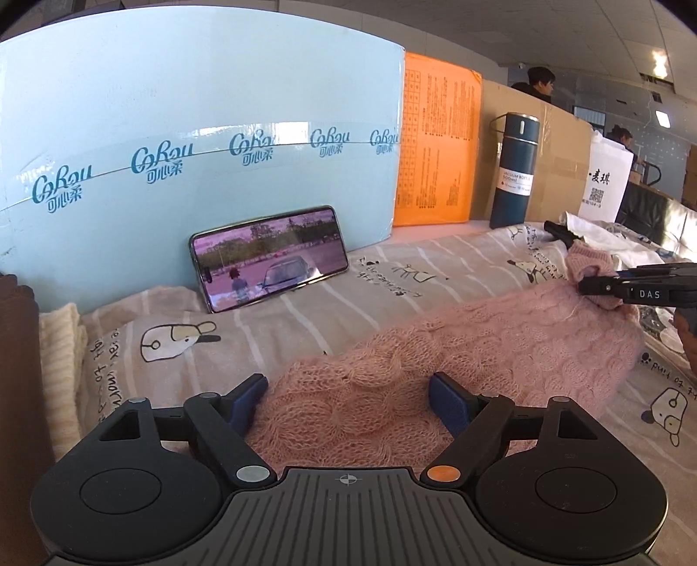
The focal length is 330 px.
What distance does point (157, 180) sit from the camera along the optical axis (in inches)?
8.63

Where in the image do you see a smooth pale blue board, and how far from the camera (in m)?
[196,109], 0.214 m

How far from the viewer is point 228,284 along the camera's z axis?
277 millimetres

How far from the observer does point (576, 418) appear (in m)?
0.07

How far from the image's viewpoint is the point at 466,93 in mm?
448

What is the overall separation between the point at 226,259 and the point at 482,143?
49.4cm

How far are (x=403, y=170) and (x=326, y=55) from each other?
245 mm

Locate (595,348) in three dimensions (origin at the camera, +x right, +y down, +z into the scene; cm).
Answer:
(20.6, 4.1, 21.4)

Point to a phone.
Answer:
[270,257]

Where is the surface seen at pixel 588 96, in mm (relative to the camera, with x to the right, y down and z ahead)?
(4562, -3907, 4010)

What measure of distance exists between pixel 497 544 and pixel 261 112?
0.32 metres

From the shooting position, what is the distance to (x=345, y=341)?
235 millimetres

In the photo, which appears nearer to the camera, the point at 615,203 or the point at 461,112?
the point at 461,112

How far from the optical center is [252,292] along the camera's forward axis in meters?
0.29

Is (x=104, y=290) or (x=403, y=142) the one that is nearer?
(x=104, y=290)

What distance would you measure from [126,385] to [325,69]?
33.5 centimetres

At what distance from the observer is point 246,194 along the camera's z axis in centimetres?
28.3

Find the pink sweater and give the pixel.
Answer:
(479, 348)

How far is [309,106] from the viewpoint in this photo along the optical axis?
285mm

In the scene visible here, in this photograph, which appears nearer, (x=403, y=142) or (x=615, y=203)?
(x=403, y=142)
